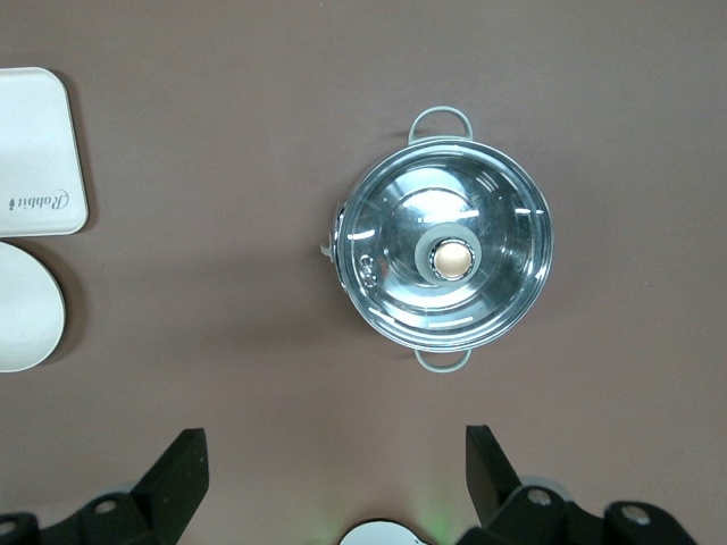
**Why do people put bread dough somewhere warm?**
Warmth helps the yeast work faster so the dough rises.

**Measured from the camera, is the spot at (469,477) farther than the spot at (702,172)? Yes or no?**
No.

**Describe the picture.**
A pot with a see-through lid and two loop handles sits on a brown surface, with white objects at the left and bottom edges and black gripper fingers at the bottom.

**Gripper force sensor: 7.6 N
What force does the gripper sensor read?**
7.6 N

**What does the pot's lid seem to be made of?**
It seems to be made of clear glass with a metal rim.

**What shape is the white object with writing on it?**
Rectangular with rounded corners

